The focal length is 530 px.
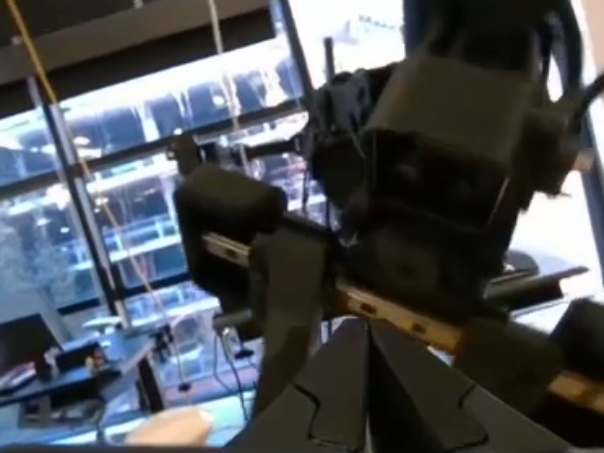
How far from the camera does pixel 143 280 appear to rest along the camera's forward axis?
134.10 inches

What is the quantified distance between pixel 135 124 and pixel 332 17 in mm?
1356

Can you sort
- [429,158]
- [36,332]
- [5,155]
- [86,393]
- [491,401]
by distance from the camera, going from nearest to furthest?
[491,401] → [429,158] → [36,332] → [86,393] → [5,155]

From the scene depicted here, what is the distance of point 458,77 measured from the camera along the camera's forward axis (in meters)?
0.169

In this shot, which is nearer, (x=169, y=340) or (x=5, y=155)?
(x=169, y=340)

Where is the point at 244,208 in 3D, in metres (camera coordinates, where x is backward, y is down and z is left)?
(-0.195, -0.006, 0.021)

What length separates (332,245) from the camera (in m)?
0.191

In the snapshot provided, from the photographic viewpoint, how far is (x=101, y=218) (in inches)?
132.78

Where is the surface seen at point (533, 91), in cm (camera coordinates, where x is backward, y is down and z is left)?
(-16.5, -4.2, -7.3)

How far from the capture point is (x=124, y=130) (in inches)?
129.10

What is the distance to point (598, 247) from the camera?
10.978 feet

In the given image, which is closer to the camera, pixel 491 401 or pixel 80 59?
pixel 491 401

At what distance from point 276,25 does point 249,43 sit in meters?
0.194

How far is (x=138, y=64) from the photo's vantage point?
3.145 m

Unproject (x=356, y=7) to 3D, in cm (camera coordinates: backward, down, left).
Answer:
(-319.2, -131.0, -32.7)

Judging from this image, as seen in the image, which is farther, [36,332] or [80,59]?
[80,59]

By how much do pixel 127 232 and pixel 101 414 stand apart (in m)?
1.172

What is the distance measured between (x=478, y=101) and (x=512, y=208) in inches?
1.50

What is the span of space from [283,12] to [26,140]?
1.773m

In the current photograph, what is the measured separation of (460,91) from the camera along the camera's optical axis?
0.167 metres

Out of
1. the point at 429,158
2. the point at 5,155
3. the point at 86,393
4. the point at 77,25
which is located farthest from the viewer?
the point at 5,155

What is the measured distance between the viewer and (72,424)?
264.5cm

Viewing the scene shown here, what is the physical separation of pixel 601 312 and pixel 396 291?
0.219 ft
